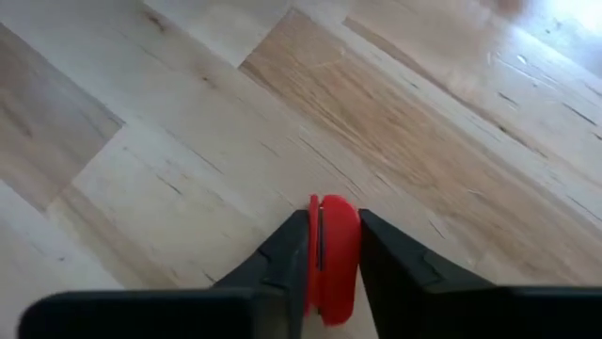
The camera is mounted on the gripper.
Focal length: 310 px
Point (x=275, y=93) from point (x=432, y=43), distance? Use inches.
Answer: Close to 2.5 in.
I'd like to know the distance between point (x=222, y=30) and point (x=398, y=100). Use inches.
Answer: It's about 2.8 in.
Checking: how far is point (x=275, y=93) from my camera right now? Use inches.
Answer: Depth: 4.3 in.
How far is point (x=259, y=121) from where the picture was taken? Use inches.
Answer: Somewhere near 4.2 in.
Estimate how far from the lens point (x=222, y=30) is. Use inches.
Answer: 4.4 in.
